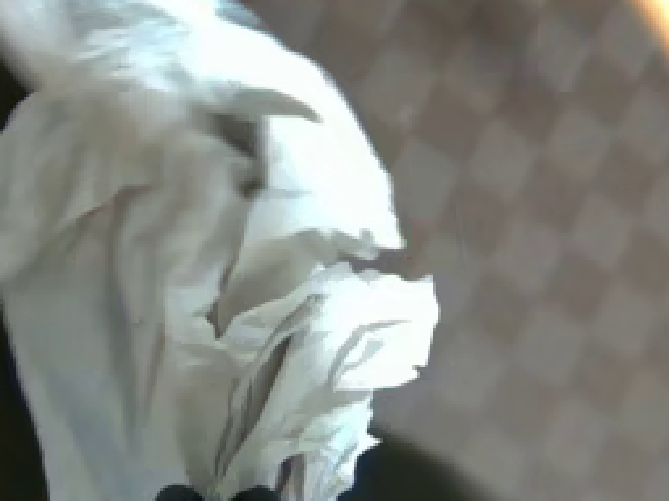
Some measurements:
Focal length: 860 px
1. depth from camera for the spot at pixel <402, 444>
I'd say 0.153 metres.
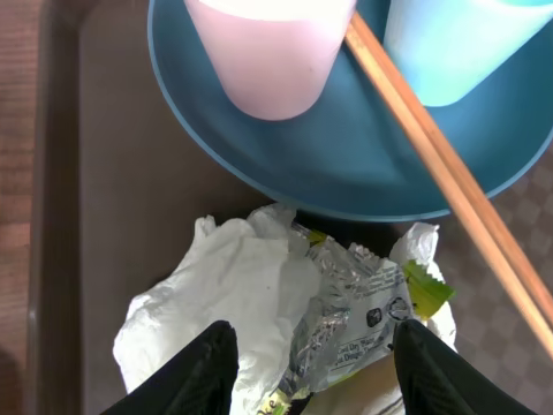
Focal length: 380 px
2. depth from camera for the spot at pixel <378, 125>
I'd say 0.208 metres.
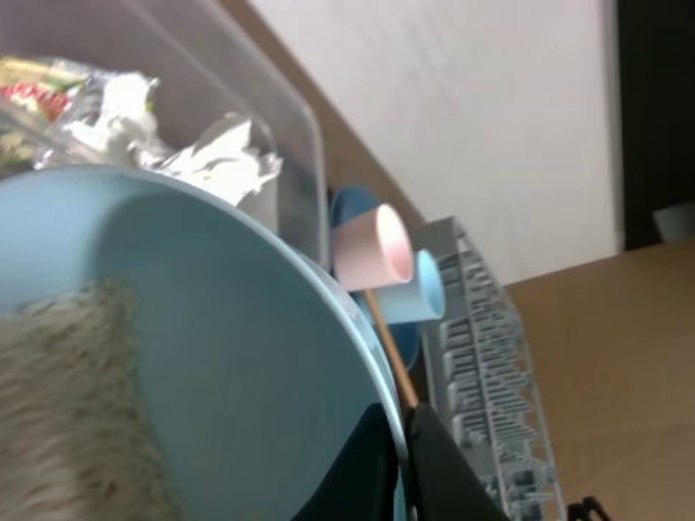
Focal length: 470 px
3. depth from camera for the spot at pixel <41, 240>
I'd say 0.121 metres.
